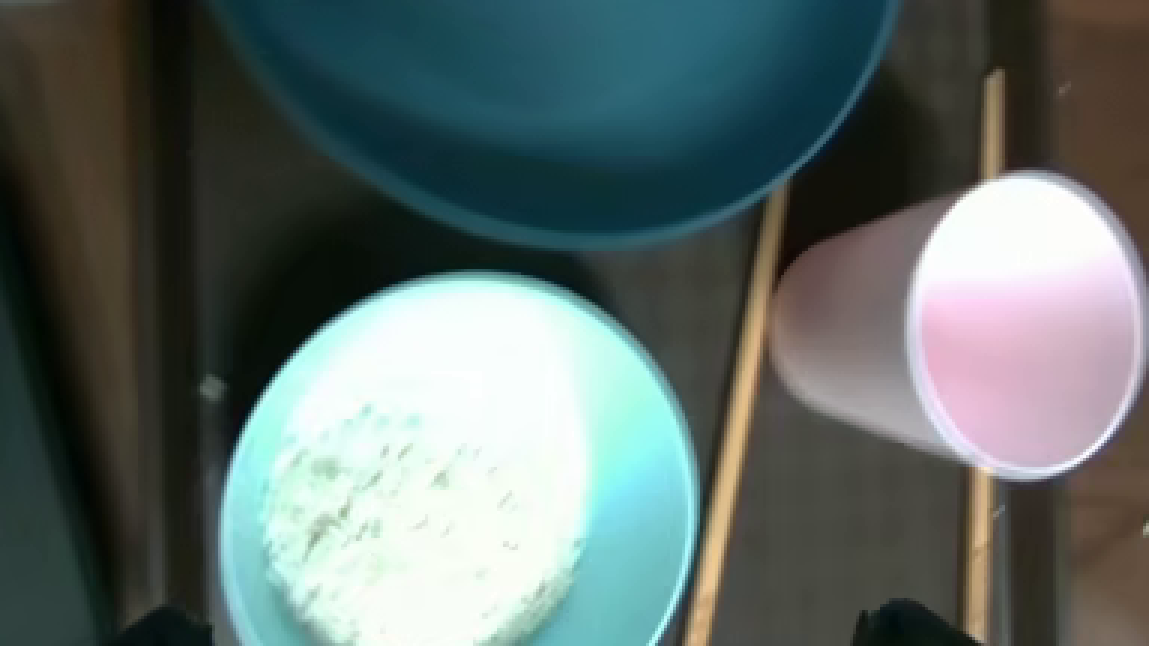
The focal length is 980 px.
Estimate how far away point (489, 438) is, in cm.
27.7
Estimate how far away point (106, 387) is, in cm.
25.6
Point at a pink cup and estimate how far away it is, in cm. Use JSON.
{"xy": [961, 315], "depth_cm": 29.9}
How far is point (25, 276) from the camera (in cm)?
25.0
